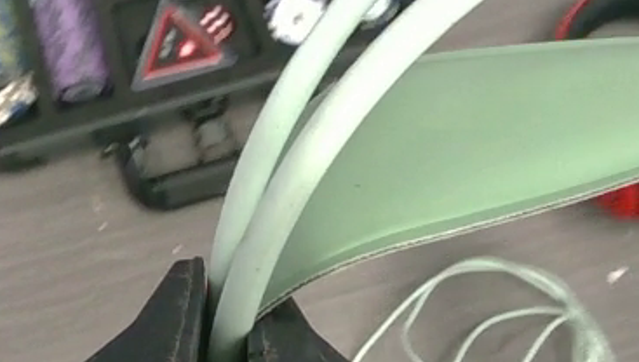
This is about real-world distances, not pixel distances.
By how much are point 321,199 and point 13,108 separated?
0.407 metres

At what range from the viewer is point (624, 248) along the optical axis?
55.6 centimetres

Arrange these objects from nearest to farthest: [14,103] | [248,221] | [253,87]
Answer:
[248,221] < [14,103] < [253,87]

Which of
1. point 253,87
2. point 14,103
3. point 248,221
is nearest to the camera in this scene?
point 248,221

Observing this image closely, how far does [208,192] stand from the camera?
0.521 metres

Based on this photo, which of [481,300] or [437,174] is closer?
[437,174]

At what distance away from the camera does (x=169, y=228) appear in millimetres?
529

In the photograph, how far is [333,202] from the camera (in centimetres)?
12.4

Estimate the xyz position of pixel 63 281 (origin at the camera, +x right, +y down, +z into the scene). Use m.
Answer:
(-0.180, 0.070, 0.512)

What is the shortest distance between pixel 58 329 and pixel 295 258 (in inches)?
17.05

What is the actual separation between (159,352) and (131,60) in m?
0.446

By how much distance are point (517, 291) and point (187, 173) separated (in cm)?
24.5

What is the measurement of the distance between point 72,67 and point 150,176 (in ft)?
0.301

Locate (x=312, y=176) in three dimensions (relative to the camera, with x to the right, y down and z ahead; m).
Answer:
(-0.001, -0.001, 0.109)

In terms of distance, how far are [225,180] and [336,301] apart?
0.376 ft

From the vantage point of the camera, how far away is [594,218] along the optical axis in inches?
22.06

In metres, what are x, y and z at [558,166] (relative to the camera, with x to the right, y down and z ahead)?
(0.039, -0.002, 0.131)

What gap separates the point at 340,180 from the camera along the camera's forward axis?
127mm

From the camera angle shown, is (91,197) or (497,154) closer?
(497,154)

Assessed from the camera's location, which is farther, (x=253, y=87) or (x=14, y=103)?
(x=253, y=87)

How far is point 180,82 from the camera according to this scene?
0.504 meters

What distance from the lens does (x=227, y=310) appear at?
109mm

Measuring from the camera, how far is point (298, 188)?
10.9 cm
